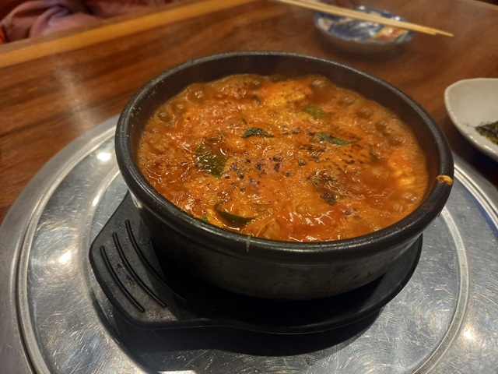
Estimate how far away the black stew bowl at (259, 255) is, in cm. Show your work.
Endpoints: (121, 174), (453, 174)
Actual span ≈ 18.9 cm
Span in pixels = 453 − 121 = 332 px
Focal length ≈ 360 px
Depth = focal length × actual span / span in pixels = 360 × 18.9 / 332 = 20.5 cm
